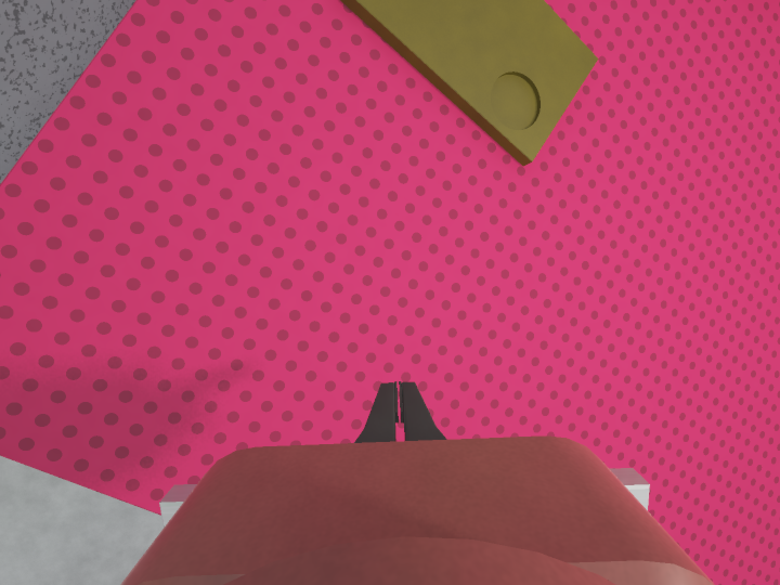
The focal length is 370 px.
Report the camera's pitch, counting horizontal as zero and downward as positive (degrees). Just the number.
75
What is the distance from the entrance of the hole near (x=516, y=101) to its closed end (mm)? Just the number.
4
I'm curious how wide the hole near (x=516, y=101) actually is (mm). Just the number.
43
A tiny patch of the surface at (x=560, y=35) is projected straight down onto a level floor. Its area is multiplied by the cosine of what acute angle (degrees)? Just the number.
0
